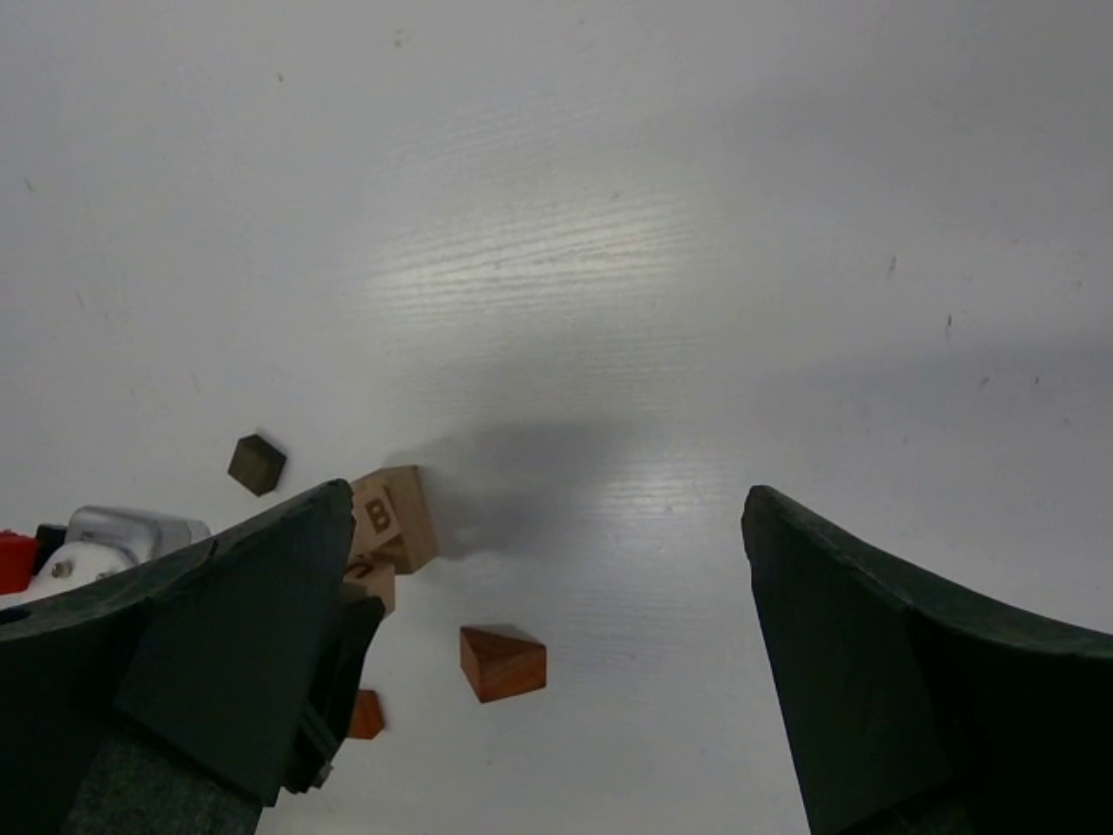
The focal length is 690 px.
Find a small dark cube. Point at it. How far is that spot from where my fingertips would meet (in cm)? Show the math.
Where the fingertips would meet: at (545, 498), depth ≈ 14.9 cm
Small dark cube: at (256, 465), depth ≈ 44.8 cm
Ahead = object depth − fingertip depth = 44.8 − 14.9 = 29.9 cm
Right of the fingertips ≈ -20.1 cm
Down from the fingertips ≈ 1.5 cm
Distance = √(ahead² + right² + down²) = √(29.9² + (-20.1)² + 1.5²) = 36.1 cm
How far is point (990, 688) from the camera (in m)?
0.061
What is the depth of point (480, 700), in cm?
40.5
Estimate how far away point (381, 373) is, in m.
0.415
